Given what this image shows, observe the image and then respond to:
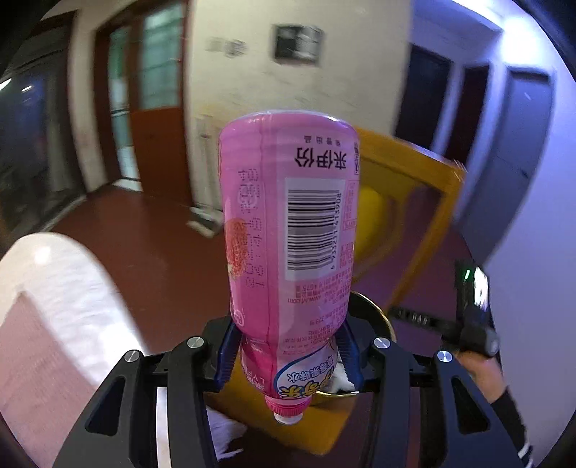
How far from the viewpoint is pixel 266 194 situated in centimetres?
6.7

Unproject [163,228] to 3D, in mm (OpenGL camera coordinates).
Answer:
(-972, 123, -1562)

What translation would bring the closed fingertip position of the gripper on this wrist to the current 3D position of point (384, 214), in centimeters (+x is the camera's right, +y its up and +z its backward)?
(22.4, 10.2, -34.3)

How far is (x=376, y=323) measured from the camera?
42.0 centimetres

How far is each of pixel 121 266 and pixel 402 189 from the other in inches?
64.25

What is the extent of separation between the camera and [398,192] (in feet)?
1.429

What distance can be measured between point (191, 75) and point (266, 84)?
56.5cm

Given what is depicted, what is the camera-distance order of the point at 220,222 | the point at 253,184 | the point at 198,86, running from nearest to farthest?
1. the point at 253,184
2. the point at 198,86
3. the point at 220,222

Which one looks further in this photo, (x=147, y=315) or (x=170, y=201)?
(x=170, y=201)

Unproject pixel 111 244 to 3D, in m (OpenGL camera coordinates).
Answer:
(-1.388, -0.011, -1.355)

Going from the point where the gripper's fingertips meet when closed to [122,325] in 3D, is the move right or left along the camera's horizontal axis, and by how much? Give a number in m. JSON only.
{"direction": "left", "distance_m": 0.225}

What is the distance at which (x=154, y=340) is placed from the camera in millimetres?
905

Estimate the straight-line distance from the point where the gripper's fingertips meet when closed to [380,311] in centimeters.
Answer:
35.7

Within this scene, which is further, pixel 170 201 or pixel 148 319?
pixel 170 201

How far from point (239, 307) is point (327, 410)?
55.6 cm

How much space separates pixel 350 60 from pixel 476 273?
3.731ft

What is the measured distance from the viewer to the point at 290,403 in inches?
4.20

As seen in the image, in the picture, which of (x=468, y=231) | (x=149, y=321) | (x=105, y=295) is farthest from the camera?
(x=468, y=231)

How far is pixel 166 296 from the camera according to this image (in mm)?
1119

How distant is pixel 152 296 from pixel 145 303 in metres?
0.063

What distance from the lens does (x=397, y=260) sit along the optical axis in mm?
1524

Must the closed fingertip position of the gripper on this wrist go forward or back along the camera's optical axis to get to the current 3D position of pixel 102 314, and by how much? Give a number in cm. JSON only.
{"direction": "forward", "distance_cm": 9.7}

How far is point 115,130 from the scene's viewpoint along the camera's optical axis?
5.981 feet

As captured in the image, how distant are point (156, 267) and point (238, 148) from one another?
1.473m

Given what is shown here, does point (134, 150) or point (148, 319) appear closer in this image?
point (148, 319)

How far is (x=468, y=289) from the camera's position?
18.8 cm

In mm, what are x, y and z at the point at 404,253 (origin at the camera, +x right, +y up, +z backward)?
(936, -79, -1593)
